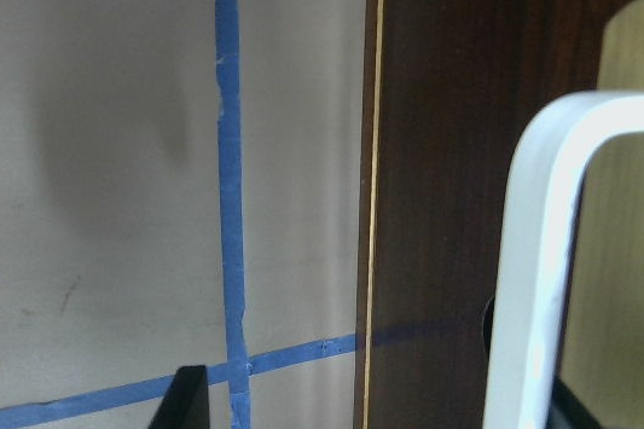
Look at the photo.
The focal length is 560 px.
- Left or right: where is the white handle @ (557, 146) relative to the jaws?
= right
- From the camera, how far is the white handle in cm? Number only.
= 11.2
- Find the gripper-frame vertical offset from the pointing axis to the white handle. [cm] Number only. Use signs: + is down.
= -6.9
